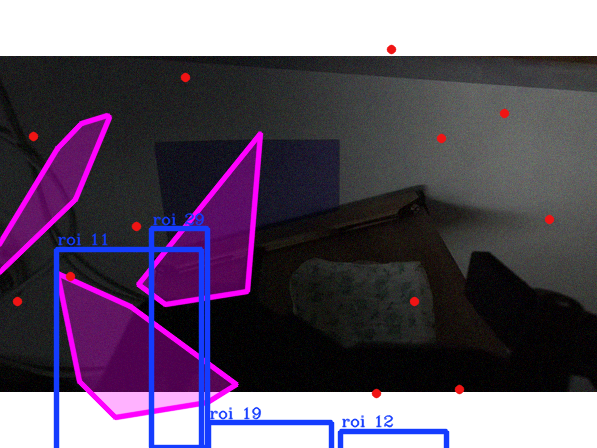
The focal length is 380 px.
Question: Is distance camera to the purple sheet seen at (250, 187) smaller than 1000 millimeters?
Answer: yes

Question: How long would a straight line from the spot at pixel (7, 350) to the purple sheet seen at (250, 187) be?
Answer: ~509 millimeters

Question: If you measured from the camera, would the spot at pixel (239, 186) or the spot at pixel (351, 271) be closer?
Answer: It looks like the spot at pixel (351, 271) is nearer.

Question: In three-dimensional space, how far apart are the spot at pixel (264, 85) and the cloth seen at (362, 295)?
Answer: I'd say 296 millimeters.

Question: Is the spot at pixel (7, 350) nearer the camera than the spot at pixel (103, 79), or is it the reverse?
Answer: The spot at pixel (103, 79), it seems.

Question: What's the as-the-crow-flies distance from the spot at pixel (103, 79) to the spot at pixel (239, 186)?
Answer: They're about 223 millimeters apart.

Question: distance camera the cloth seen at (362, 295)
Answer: The camera is 424 millimeters from the cloth seen at (362, 295).

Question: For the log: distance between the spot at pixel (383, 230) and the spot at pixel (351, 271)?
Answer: About 92 millimeters.

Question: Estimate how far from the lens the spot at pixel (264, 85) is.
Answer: The spot at pixel (264, 85) sits about 493 millimeters away.

